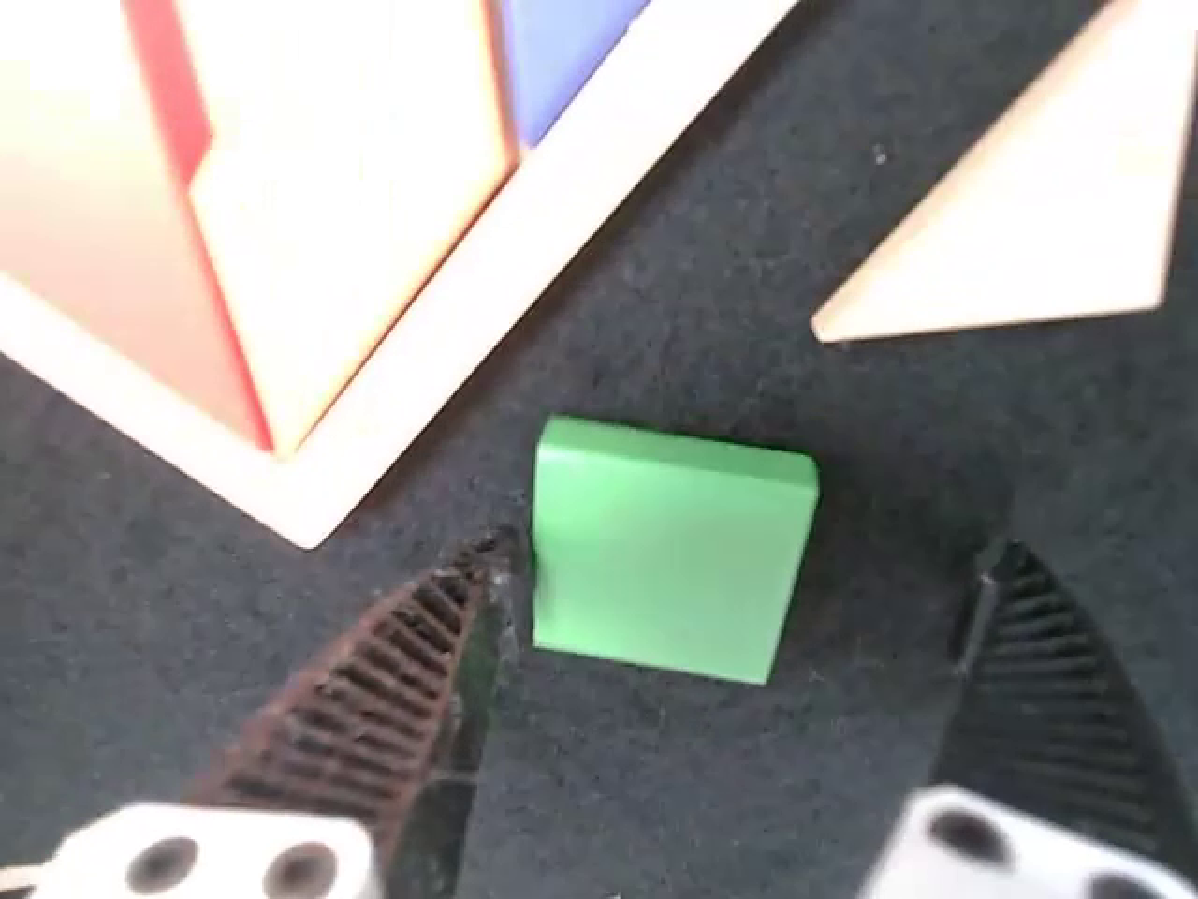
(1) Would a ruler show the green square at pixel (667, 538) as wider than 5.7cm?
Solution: No.
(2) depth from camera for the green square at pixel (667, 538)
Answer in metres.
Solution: 0.114m.
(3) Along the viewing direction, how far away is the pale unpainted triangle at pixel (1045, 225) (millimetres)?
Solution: Depth: 93mm.
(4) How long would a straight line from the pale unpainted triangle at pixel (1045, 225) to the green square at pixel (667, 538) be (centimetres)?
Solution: About 5.7cm.
